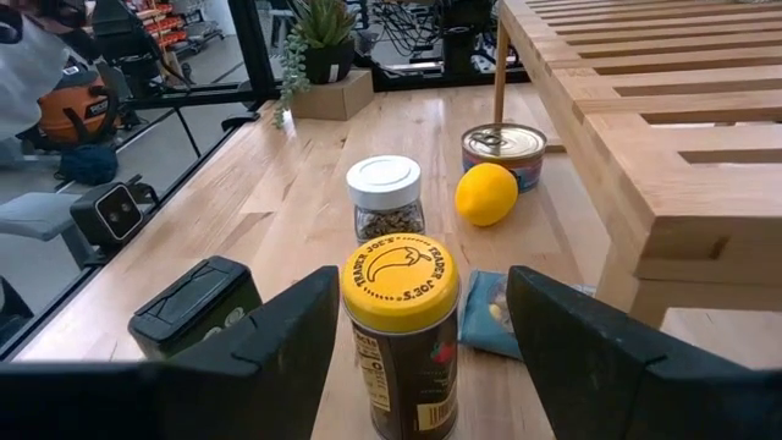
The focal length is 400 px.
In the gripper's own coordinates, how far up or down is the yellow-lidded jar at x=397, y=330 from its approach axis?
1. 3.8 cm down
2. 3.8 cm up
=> 1
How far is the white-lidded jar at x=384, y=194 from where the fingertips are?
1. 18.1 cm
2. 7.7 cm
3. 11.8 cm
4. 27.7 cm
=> 3
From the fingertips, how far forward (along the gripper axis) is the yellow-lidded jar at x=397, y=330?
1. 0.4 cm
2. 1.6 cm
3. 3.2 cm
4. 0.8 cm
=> 3
